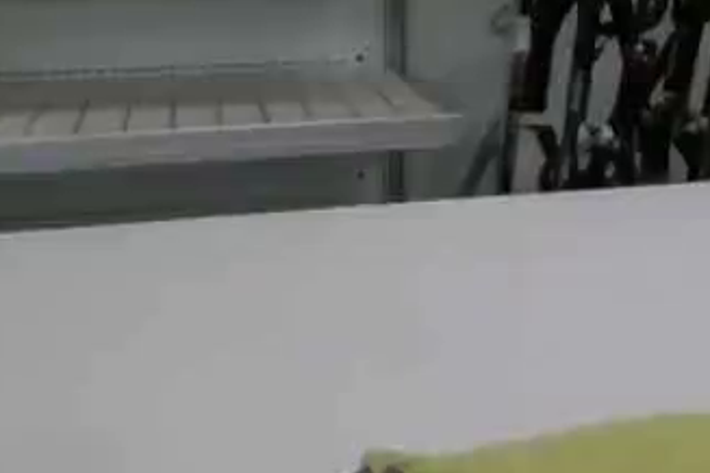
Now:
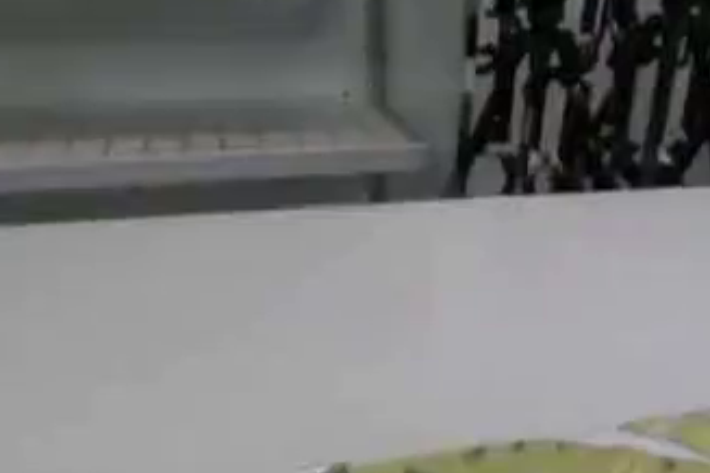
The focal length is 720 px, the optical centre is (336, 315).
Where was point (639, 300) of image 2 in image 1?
out of view
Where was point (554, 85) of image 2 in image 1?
[611, 44]
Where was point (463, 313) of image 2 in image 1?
[596, 388]
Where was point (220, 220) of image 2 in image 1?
[215, 227]
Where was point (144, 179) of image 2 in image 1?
[123, 159]
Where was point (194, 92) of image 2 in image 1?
[183, 55]
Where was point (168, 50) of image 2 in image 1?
[152, 6]
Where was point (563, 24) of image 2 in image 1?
out of view
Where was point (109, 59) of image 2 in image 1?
[84, 17]
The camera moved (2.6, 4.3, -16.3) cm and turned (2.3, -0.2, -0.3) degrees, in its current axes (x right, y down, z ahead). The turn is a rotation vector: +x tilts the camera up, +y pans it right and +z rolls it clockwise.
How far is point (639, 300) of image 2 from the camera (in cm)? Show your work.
Match in image 1: out of view, so can't triangulate
Estimated depth ≈ 46.5 cm
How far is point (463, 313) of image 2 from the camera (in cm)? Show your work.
Match in image 1: (596, 388)
Lens distortion: small
With the camera's turn undone = (596, 388) rotated by (-2.3, 0.2, 0.3) degrees = (600, 419)
Parallax in x = 600 − 463 = 137 px
Pixels from centre = 600 − 336 = 264 px
Depth = (focal length × move right − pixels from centre × move ahead) ÷ parallax = (720 × 2.6 − 264 × (-16.3)) ÷ 137 = (1872 − (-4303.2)) ÷ 137 = 6175.2 ÷ 137 = 45.1 cm
